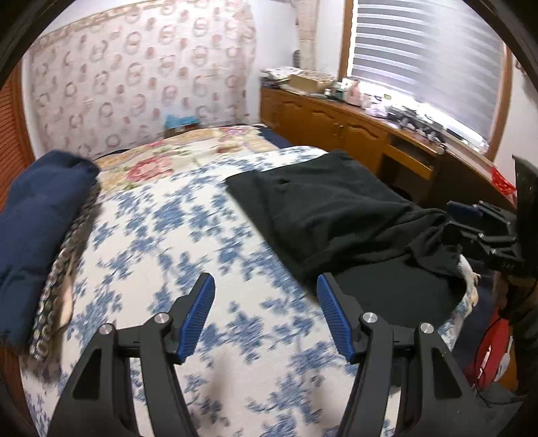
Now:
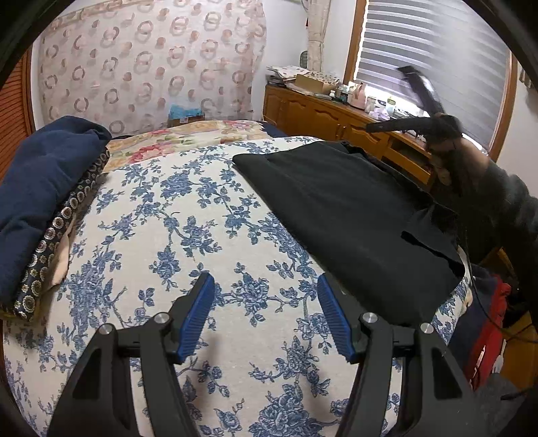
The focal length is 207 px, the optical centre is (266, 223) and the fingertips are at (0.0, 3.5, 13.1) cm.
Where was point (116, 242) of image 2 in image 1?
[115, 281]
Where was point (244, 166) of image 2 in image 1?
[236, 189]
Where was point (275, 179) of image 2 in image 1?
[268, 203]
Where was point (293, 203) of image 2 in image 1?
[287, 231]
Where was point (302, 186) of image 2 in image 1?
[295, 210]
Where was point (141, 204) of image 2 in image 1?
[135, 239]
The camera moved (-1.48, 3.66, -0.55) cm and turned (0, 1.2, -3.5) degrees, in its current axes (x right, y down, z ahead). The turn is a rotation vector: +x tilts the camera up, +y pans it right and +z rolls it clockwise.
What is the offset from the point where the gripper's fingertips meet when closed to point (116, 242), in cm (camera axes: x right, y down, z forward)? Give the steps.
Same point in image 1: (115, 281)
Lens distortion: too large to triangulate
Depth by eye ≈ 19.1 cm
Right of the camera ≈ -17.3 cm
Down from the camera ≈ 2.2 cm
Offset = (right, down, depth) - fingertips = (-17.3, 2.2, 19.1) - (0.0, 3.5, 13.1) = (-17.3, -1.3, 6.0) cm
Would closing now pinch that exact spot? no
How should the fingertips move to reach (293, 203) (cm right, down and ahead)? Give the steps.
Same point in image 1: (287, 231)
Lens distortion: small
Corrected for the turn = (287, 231) rotated by (0, -1.2, 3.5) degrees = (282, 232)
Parallax in y = 232 - 203 = 29 px
Pixels from centre = 232 - 223 = 9 px
Depth = (focal length * move down - pixels from centre * move ahead) / parallax = (207 * 3.66 - 9 * (-0.55)) / 29 = (757.62 - (-4.95)) / 29 = 762.57 / 29 = 26.3 cm
Right of the camera = (x - centre x) * depth / focal length = (293 - 266) * 26.3 / 207 = 3.4 cm
Down from the camera = (y - centre y) * depth / focal length = (203 - 223) * 26.3 / 207 = -2.5 cm
Offset = (right, down, depth) - fingertips = (3.4, -2.5, 26.3) - (0.0, 3.5, 13.1) = (3.4, -6.0, 13.2) cm
Would closing now pinch that exact spot? no
